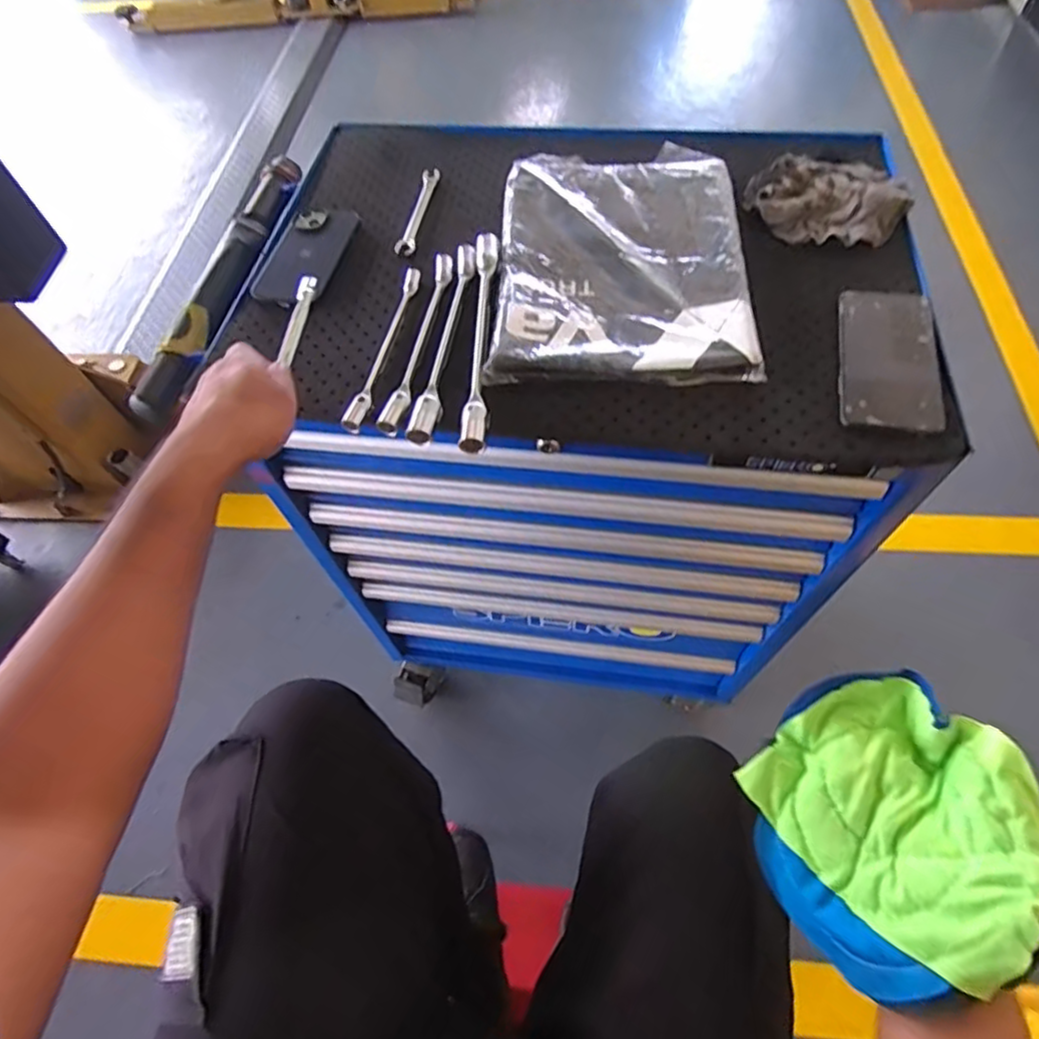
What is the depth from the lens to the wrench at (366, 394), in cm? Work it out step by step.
Edges: (418, 270), (347, 431)
Real size parallel to the image plane ~ 16.5 cm
Size in the image = sqrt((418 - 347)**2 + (431 - 270)**2) = 176 px
Focal length ~ 610 px
Depth = focal length * real size / size in the image = 610 * 16.5 / 176 = 57.2 cm
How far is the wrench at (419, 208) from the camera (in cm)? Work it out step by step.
Edges: (436, 167), (401, 257)
Real size parallel to the image plane ~ 10.8 cm
Size in the image = sqrt((436 - 401)**2 + (257 - 167)**2) = 97 px
Depth = focal length * real size / size in the image = 610 * 10.8 / 97 = 67.9 cm
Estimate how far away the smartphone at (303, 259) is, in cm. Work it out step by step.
Edges: (336, 209), (279, 306)
Real size parallel to the image plane ~ 12.0 cm
Size in the image = sqrt((336 - 279)**2 + (306 - 209)**2) = 113 px
Depth = focal length * real size / size in the image = 610 * 12.0 / 113 = 64.8 cm
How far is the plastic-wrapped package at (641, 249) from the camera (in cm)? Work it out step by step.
Edges: (482, 367), (766, 369)
Real size parallel to the image plane ~ 28.5 cm
Size in the image = sqrt((766 - 482)**2 + (369 - 367)**2) = 284 px
Depth = focal length * real size / size in the image = 610 * 28.5 / 284 = 61.2 cm
